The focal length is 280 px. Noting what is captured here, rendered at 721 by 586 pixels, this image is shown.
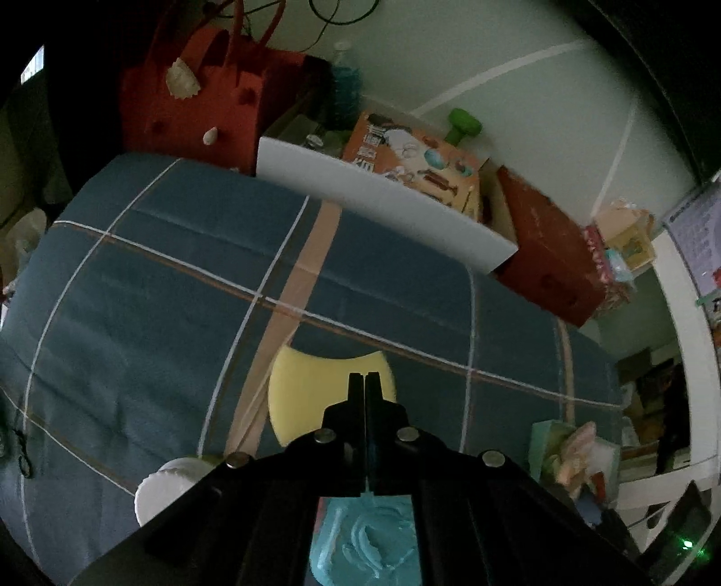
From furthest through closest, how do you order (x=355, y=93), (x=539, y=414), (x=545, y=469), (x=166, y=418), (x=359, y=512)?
(x=355, y=93)
(x=539, y=414)
(x=545, y=469)
(x=166, y=418)
(x=359, y=512)

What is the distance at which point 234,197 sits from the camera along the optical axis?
277 mm

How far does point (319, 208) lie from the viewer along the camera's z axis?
312mm

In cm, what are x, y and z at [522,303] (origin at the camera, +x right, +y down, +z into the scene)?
(25.3, -1.1, 37.7)

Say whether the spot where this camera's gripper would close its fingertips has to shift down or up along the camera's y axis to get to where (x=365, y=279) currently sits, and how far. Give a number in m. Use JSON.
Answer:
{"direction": "up", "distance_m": 0.066}

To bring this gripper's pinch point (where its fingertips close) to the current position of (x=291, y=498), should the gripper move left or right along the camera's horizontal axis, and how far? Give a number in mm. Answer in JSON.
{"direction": "left", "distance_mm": 17}

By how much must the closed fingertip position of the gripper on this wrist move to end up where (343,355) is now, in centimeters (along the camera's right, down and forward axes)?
(-1.4, 0.6, 11.3)

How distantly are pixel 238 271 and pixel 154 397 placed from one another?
0.14 metres

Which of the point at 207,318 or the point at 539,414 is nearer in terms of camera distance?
the point at 207,318

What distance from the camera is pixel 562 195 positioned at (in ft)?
1.75

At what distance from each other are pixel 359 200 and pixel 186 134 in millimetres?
283

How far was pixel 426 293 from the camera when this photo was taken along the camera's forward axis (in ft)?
1.02

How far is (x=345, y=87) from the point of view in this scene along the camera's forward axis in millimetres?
400

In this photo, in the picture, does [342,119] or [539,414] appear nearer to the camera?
[539,414]

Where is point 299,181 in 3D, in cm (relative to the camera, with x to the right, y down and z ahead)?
(-7.9, -17.0, 33.4)

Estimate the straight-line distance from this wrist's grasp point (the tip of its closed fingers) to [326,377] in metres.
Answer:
0.07

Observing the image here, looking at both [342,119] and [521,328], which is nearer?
[521,328]

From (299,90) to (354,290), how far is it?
35.0cm

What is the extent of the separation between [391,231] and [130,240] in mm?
306

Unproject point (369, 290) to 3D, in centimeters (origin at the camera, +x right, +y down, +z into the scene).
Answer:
(1.1, -2.0, 28.3)

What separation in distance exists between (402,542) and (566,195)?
792 millimetres

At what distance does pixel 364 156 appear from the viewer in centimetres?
36.7

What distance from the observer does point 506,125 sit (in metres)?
0.44

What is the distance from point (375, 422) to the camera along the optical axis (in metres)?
0.09

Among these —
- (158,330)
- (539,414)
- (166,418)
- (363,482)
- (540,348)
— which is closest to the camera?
(363,482)

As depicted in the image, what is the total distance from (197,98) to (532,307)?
23.09 inches

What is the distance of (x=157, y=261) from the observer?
211 millimetres
